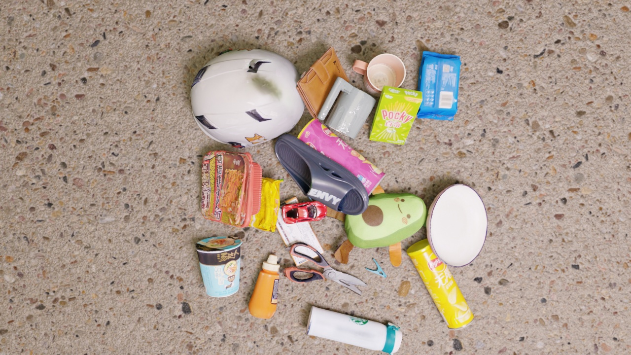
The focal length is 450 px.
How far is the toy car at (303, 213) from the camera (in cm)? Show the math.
Edge pixels: (281, 214), (326, 209)
Actual span across the line of sight ~ 10.6 cm
Span in the image = sqrt((326 - 281)**2 + (214 - 209)**2) = 45 px
Depth = focal length * actual span / span in the image = 450 * 10.6 / 45 = 106.0 cm
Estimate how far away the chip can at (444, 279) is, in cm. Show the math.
Edge pixels: (417, 242), (463, 327)
Actual span across the line of sight ~ 23.1 cm
Span in the image = sqrt((463 - 417)**2 + (327 - 242)**2) = 97 px
Depth = focal length * actual span / span in the image = 450 * 23.1 / 97 = 107.2 cm
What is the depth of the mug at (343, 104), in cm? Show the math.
Edge pixels: (356, 87), (332, 129)
Actual span across the line of sight ~ 11.0 cm
Span in the image = sqrt((356 - 332)**2 + (129 - 87)**2) = 48 px
Depth = focal length * actual span / span in the image = 450 * 11.0 / 48 = 103.1 cm
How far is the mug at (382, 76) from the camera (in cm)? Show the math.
Edge pixels: (352, 69), (406, 69)
Actual span across the line of sight ~ 12.1 cm
Span in the image = 406 - 352 = 54 px
Depth = focal length * actual span / span in the image = 450 * 12.1 / 54 = 100.8 cm
